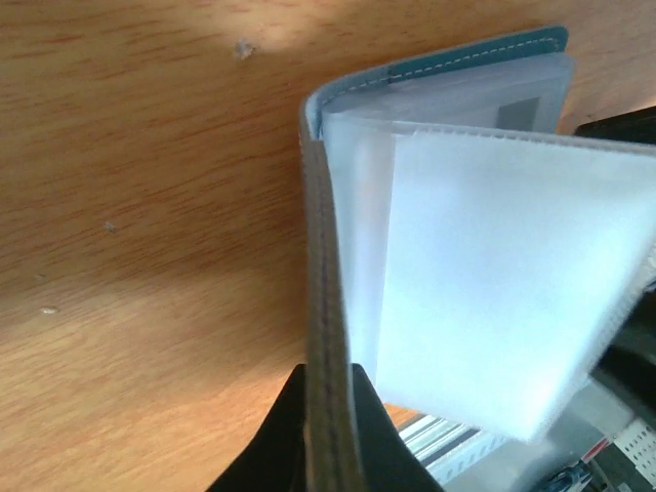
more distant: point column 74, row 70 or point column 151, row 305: Point column 151, row 305.
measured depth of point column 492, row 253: 3.5 inches.
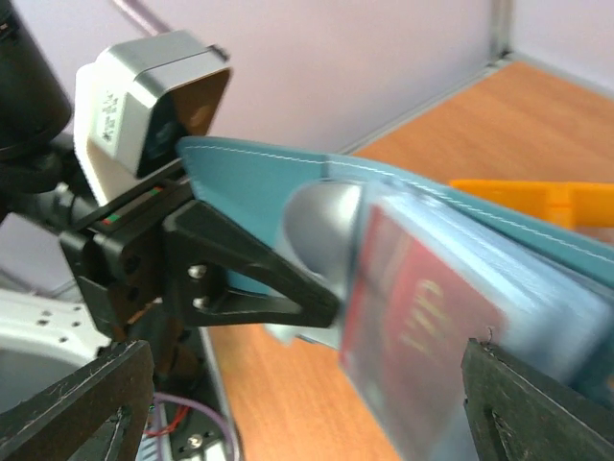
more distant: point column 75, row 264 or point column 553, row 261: Point column 75, row 264.
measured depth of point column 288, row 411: 17.5 inches.
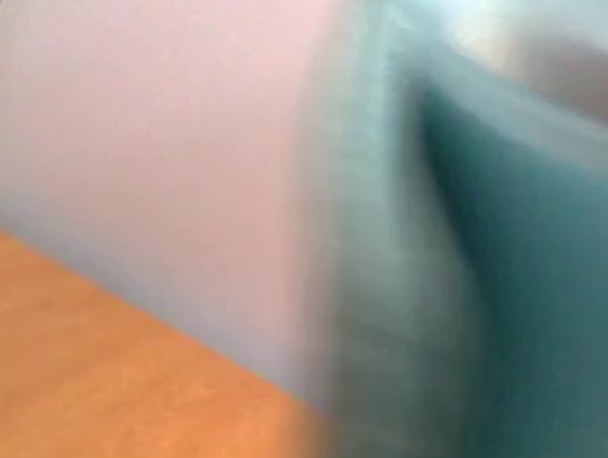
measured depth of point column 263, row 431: 28.6 inches.
